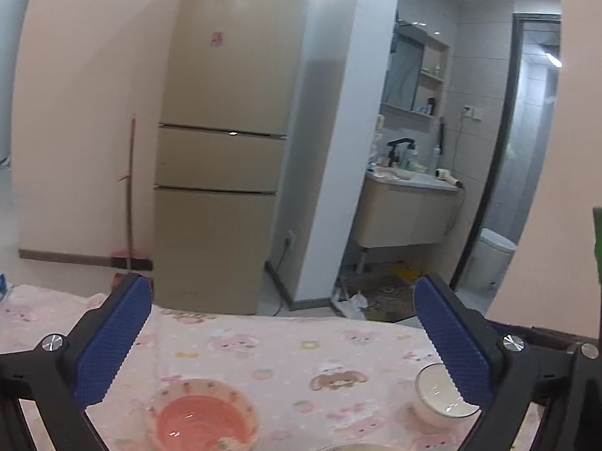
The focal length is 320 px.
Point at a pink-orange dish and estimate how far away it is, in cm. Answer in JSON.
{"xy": [202, 422], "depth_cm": 29.9}
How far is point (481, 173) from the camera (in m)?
1.883
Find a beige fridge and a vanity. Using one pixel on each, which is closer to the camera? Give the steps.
Beige fridge: at (239, 23), depth ~ 110.1 cm
Vanity: at (402, 206), depth ~ 173.1 cm
Compare the depths: 110.1 < 173.1
Closer: beige fridge
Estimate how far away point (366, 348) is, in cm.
51.2
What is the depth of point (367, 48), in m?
1.384
